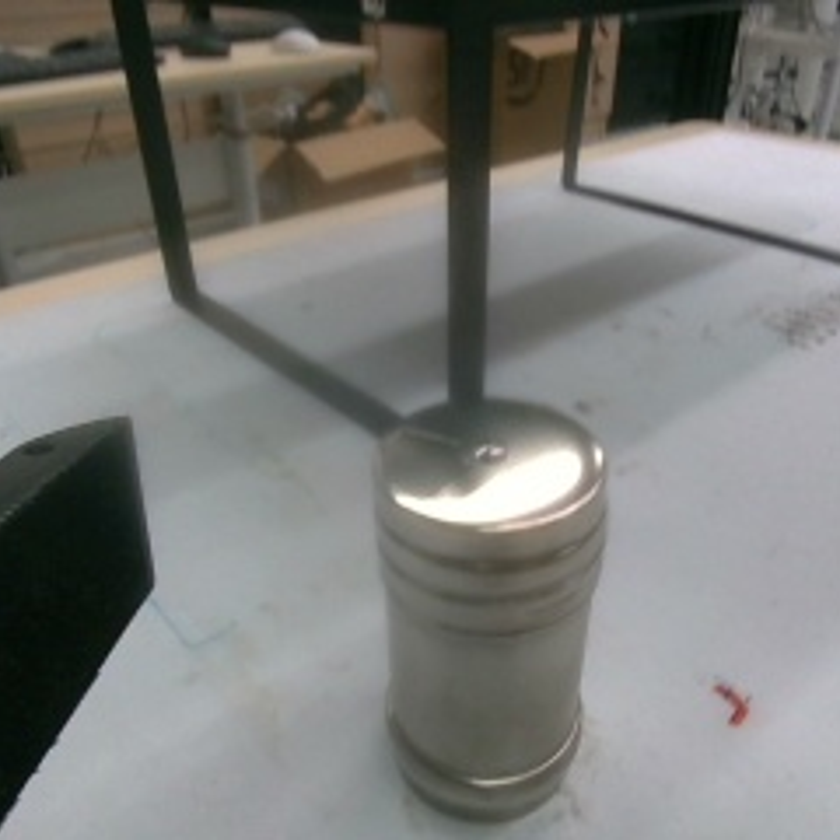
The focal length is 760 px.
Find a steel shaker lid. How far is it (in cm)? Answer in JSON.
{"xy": [491, 463], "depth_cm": 12.9}
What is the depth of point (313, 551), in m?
0.229
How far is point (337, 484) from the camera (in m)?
0.257
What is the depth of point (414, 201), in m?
0.522
